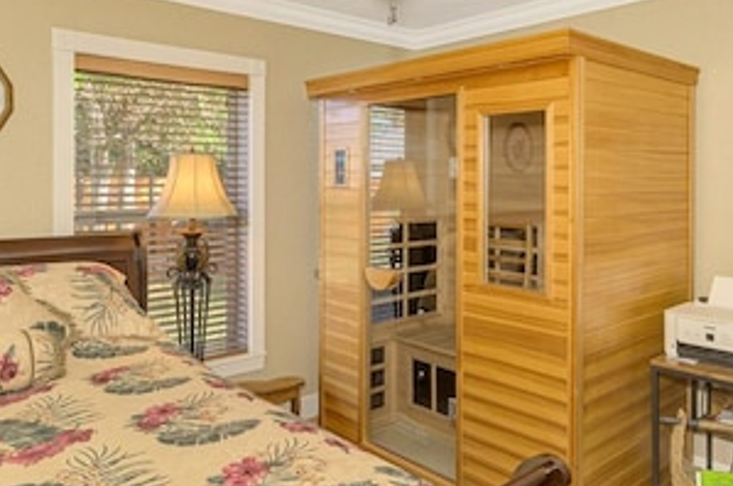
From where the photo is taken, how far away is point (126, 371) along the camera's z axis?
231cm

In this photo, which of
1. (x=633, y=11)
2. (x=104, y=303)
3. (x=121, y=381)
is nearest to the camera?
(x=121, y=381)

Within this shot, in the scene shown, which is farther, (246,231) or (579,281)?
(246,231)

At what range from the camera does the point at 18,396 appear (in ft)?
6.84

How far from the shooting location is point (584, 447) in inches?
102

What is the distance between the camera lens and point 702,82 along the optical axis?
3.00m

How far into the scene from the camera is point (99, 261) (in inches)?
117

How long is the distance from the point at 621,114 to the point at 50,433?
2.32 meters

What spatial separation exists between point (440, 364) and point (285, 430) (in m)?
1.56

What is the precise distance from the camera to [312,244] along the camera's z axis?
12.7 ft

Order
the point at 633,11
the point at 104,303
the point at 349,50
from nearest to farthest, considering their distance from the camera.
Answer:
the point at 104,303 < the point at 633,11 < the point at 349,50

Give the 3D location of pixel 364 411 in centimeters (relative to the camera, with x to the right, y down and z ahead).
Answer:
(-2, 87, 349)

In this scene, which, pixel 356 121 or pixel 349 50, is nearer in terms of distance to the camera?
pixel 356 121

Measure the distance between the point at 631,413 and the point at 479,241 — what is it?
38.3 inches

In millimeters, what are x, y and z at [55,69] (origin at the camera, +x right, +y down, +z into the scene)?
(-1472, -830, 2878)

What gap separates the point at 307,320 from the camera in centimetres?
387

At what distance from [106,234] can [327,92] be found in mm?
1378

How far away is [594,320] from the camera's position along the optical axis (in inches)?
99.9

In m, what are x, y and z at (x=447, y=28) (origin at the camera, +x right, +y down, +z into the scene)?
(0.54, -1.46, 4.07)

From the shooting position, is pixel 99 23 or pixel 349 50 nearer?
pixel 99 23

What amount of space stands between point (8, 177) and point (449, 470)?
250 centimetres

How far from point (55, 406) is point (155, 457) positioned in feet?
1.84

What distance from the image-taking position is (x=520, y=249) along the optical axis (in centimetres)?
269
